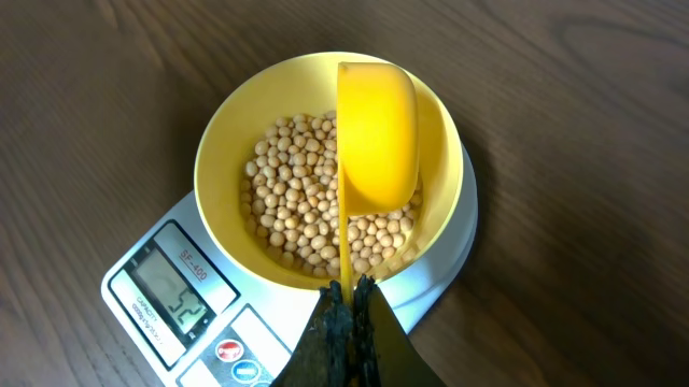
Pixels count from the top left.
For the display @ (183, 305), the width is 1.8 centimetres.
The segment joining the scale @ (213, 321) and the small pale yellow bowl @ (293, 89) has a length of 13.4 centimetres.
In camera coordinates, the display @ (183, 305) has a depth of 19.7 centimetres.
